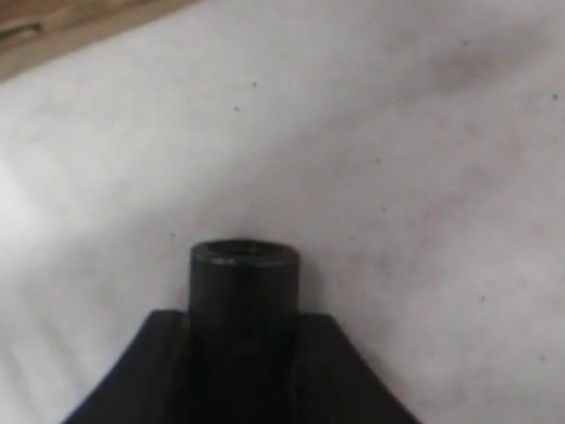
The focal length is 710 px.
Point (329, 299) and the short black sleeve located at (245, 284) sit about 22 mm from each other.
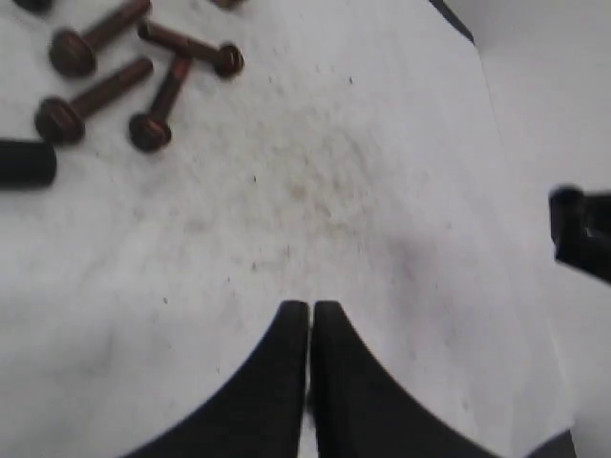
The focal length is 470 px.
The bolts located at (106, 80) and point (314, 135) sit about 174 mm from each other.
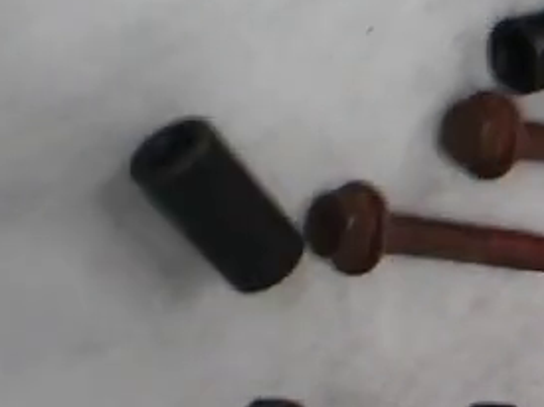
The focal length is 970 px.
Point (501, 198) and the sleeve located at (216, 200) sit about 79 mm from each other.
